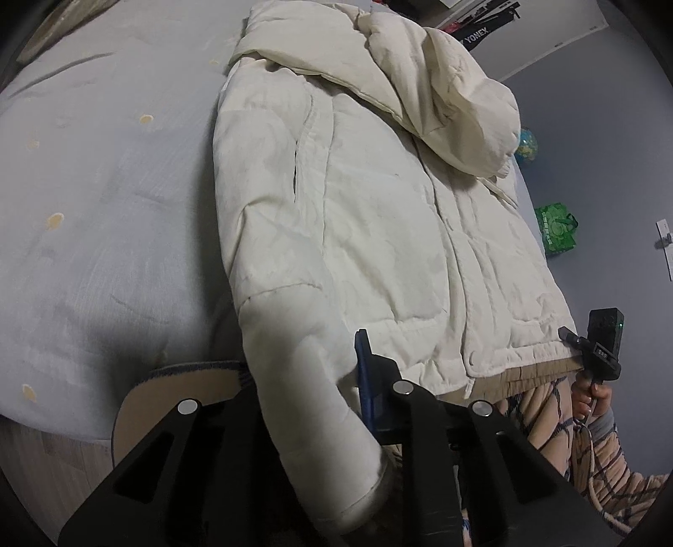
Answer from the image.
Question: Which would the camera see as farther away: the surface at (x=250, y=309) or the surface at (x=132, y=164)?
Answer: the surface at (x=132, y=164)

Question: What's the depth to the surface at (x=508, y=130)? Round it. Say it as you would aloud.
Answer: twenty-four centimetres

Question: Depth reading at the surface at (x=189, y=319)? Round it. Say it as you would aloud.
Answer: fourteen centimetres

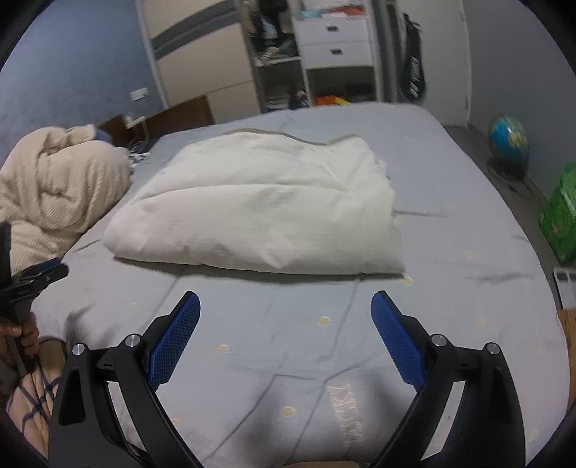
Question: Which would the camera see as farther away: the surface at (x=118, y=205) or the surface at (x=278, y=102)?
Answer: the surface at (x=278, y=102)

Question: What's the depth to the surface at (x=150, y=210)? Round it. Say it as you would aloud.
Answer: twenty-nine centimetres

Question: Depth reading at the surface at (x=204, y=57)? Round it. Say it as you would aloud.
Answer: one hundred twenty-four centimetres

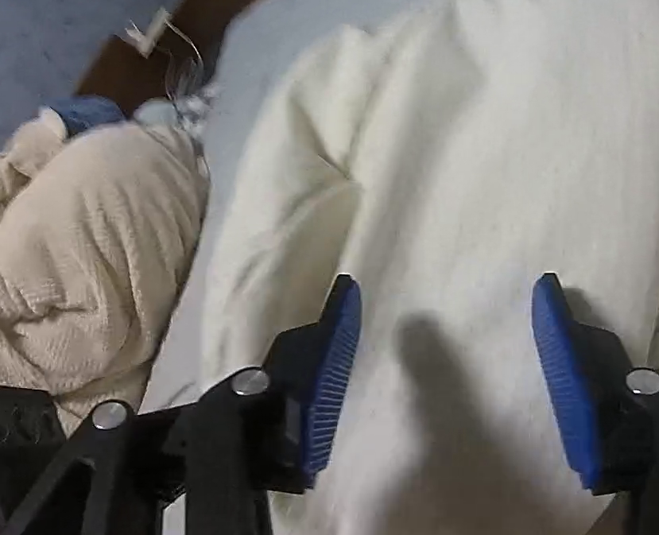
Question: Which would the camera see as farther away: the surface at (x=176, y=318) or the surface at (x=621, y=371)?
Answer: the surface at (x=176, y=318)

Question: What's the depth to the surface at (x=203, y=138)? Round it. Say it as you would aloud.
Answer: one hundred eleven centimetres

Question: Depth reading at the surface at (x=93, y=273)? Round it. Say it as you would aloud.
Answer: seventy-three centimetres

